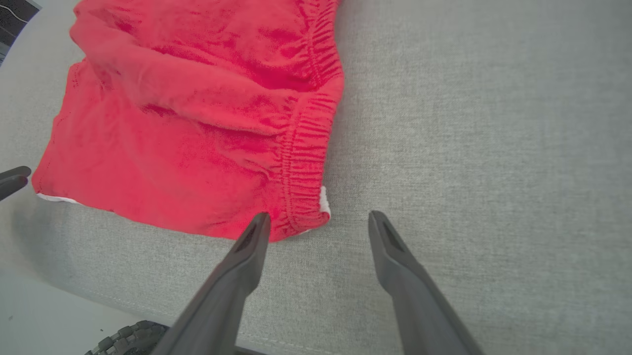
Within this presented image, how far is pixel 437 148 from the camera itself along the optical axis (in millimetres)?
128

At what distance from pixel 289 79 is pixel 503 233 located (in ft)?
0.46

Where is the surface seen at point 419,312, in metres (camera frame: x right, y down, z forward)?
(0.028, 0.036, 0.065)

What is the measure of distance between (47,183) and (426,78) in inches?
12.51

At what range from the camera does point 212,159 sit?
5.91 inches

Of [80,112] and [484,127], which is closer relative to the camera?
[484,127]

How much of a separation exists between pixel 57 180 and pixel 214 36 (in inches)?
7.44

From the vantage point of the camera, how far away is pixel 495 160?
117mm

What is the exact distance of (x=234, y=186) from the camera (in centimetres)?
14.2

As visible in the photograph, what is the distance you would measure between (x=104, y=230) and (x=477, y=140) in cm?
28.2

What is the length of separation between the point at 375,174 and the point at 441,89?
0.193 feet

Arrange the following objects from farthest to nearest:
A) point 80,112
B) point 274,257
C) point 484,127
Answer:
point 80,112 > point 274,257 > point 484,127

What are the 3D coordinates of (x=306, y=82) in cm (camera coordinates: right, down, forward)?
(-0.6, -5.7, 14.6)

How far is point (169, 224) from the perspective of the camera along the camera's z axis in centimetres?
15.7

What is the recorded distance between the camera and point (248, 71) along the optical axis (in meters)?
0.15

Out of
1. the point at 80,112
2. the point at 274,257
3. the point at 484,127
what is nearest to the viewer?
the point at 484,127

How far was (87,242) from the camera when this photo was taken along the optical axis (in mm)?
208

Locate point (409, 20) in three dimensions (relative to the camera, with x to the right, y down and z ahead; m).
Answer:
(0.056, -0.096, 0.146)

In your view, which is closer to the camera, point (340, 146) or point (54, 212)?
point (340, 146)

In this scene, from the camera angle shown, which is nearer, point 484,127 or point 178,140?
point 484,127

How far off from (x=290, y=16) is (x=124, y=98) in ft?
0.46

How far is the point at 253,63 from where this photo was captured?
5.91 inches

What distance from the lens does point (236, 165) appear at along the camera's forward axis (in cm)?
14.3
